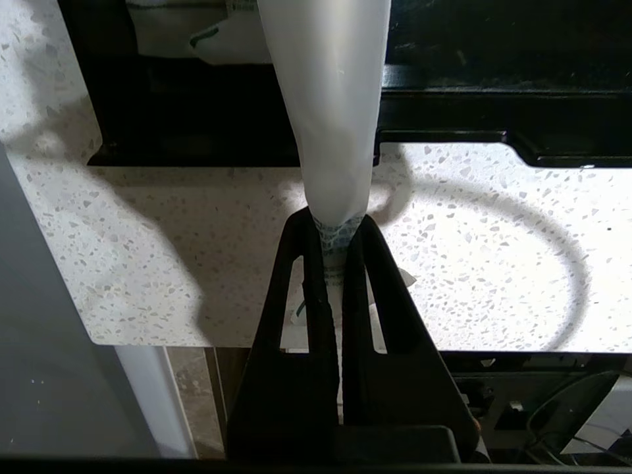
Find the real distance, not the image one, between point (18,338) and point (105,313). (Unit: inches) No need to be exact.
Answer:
Around 44 in
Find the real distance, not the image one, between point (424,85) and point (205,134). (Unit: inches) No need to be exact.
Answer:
Around 3 in
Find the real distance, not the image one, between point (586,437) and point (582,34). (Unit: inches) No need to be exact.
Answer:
Around 19 in
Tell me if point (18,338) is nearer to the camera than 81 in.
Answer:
Yes
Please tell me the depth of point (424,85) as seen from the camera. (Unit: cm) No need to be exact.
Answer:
Around 16 cm
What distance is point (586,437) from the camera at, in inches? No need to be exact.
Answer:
Around 18 in
